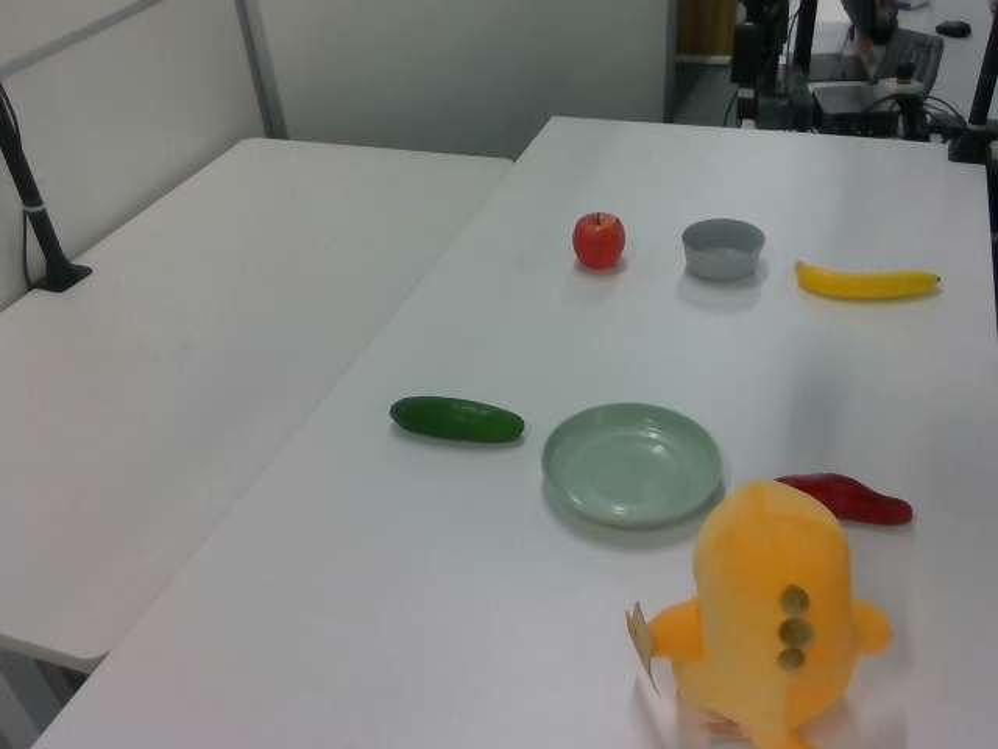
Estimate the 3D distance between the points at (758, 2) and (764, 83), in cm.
13.7
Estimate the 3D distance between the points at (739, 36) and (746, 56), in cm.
2.1
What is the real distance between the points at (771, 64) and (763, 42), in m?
0.087
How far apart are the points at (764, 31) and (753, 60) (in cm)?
4.1
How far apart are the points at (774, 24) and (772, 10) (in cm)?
1.7
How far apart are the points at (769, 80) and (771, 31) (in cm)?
9.9
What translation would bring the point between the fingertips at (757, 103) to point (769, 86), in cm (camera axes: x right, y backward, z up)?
2.1, -2.6, 2.7
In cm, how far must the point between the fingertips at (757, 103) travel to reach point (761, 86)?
4.3
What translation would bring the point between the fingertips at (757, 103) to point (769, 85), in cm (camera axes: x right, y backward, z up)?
2.1, -2.5, 2.9
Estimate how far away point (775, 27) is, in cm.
98.6
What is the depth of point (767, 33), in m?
0.990
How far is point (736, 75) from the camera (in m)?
0.980
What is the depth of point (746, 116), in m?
1.016
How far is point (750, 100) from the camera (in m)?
1.003
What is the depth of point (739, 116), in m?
1.019
